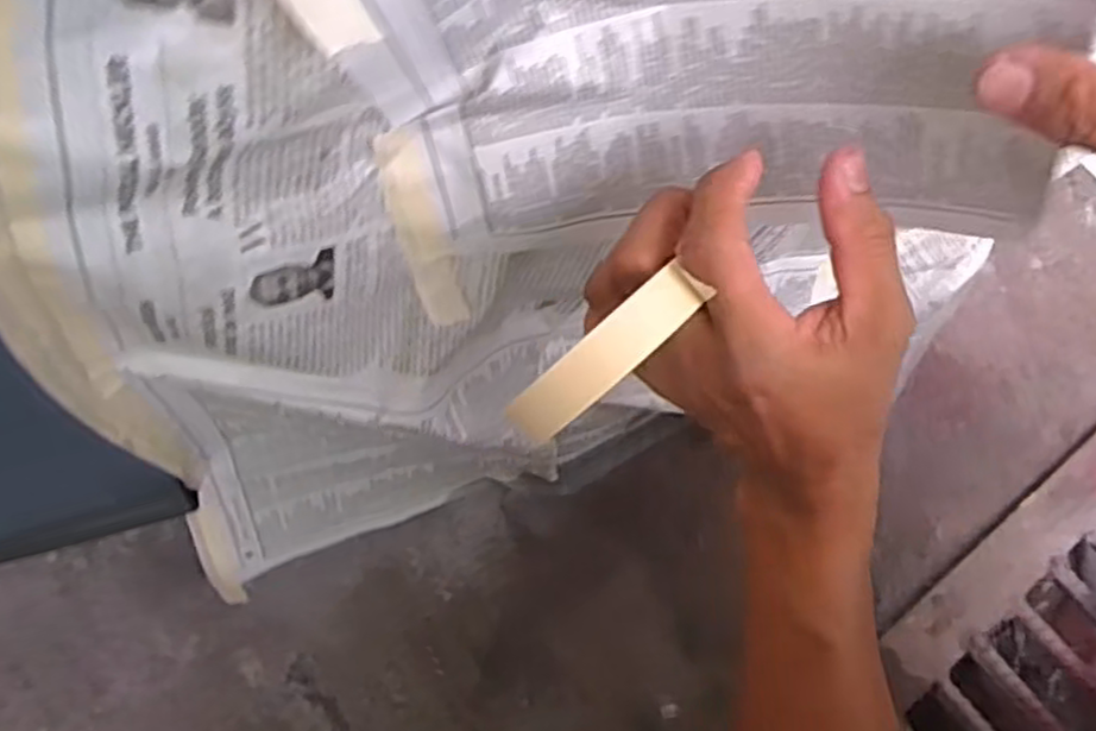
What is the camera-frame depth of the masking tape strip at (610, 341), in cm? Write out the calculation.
Opposite edges: (518, 434), (696, 278)
Physical size across the view ≈ 8.1 cm
Size in the image = √((696 − 518)² + (434 − 278)²) = 237 px
Focal length ≈ 860 px
Depth = focal length × physical size / size in the image = 860 × 8.1 / 237 = 29.4 cm
